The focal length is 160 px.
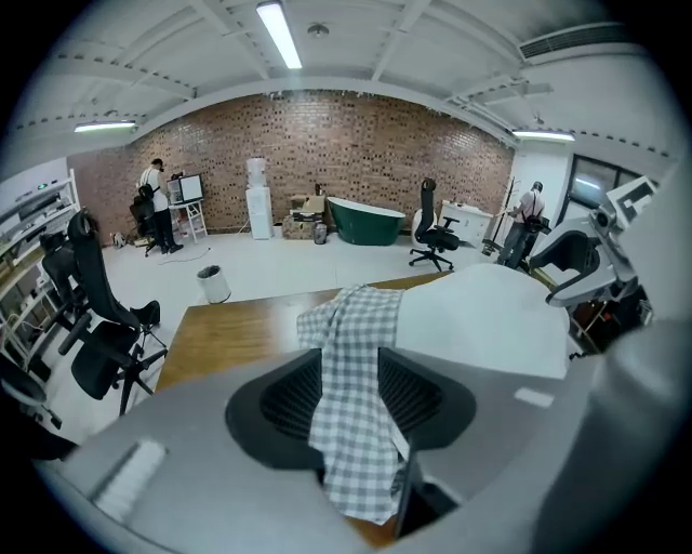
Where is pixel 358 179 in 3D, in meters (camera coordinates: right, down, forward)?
(0.116, -1.612, 2.620)

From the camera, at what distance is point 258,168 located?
2.01m

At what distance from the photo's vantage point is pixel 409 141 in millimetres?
2363

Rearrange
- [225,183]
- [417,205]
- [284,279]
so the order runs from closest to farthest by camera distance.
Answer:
[284,279] → [225,183] → [417,205]

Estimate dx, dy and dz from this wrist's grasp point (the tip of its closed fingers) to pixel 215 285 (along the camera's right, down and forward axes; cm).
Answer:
(-124.2, 6.3, 113.2)

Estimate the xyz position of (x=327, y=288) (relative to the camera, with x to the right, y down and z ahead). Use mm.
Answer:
(-245, 160, 1623)

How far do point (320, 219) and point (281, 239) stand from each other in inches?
28.52

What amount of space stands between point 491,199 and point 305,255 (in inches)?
177.82

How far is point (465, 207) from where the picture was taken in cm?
291.0

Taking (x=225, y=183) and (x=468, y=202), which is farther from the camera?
(x=468, y=202)

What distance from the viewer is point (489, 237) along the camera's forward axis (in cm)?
360.4

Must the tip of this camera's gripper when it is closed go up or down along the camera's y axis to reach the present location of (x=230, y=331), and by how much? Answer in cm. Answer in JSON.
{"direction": "down", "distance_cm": 8.4}

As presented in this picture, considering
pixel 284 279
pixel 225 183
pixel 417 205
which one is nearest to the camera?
pixel 284 279

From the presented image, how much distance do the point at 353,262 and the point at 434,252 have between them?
1175 millimetres

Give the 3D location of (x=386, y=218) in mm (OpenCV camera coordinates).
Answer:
(523, -816, 2376)

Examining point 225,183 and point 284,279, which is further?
point 225,183

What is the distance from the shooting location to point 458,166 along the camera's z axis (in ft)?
8.81

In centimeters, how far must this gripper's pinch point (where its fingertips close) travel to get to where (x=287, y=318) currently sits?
32.7

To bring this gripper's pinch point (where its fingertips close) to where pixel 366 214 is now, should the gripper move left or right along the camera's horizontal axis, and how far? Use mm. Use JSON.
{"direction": "right", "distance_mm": 198}

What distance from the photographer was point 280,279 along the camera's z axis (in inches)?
65.98

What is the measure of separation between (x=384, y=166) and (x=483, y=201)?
2.71 meters

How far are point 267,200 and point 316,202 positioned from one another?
79.2 cm

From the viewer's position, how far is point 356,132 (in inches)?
86.86

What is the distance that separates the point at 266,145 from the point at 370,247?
7.868ft

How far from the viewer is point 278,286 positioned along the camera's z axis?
1.59 metres

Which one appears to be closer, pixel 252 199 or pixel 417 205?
pixel 252 199

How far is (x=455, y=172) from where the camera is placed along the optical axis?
2.75m
